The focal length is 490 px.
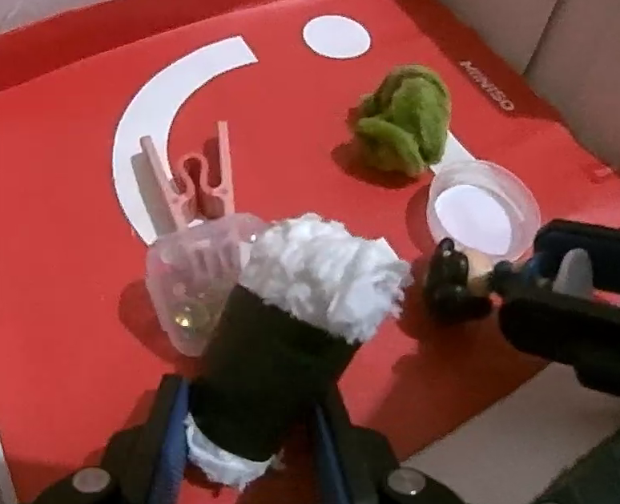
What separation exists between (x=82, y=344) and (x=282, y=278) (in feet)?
0.235

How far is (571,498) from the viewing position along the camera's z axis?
0.423 ft

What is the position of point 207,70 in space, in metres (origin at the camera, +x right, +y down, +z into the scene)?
(-0.042, -0.078, 0.196)

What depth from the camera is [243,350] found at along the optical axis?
4.07 inches

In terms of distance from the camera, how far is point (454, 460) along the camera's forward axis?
4.47 inches

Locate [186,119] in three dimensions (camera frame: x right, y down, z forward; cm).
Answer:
(-4.7, -5.1, 18.1)

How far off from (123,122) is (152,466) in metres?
0.138

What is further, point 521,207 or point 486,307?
point 521,207

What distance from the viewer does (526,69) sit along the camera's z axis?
22.4 cm

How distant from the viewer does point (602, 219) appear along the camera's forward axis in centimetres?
17.4

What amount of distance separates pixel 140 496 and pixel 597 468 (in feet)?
0.478

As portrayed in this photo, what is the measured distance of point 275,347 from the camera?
0.101 metres

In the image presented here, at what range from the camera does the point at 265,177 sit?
17.1 centimetres

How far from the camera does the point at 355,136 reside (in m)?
0.187

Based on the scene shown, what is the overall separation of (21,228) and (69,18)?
94 millimetres

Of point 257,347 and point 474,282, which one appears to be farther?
point 474,282

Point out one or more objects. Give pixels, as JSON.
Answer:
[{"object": "clear cup", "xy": [187, 283]}]

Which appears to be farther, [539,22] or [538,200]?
[539,22]
